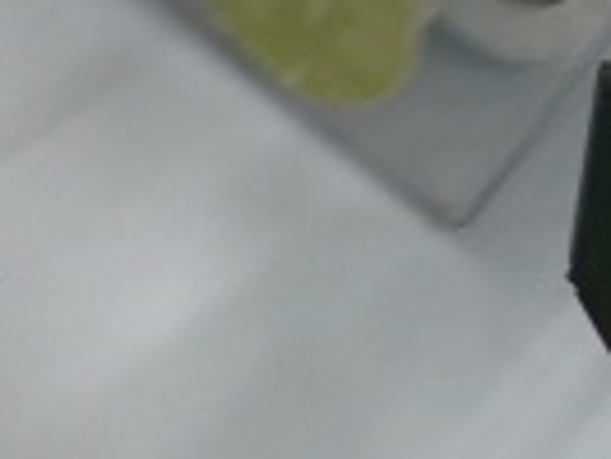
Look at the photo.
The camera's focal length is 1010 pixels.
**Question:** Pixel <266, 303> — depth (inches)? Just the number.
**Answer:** 7.1

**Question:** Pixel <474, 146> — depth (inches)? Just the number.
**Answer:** 8.2

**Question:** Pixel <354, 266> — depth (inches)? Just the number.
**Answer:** 7.4

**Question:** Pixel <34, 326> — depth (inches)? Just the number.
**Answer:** 6.7

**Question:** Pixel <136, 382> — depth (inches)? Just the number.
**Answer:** 6.6

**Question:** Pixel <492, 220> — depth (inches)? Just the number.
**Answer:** 7.8

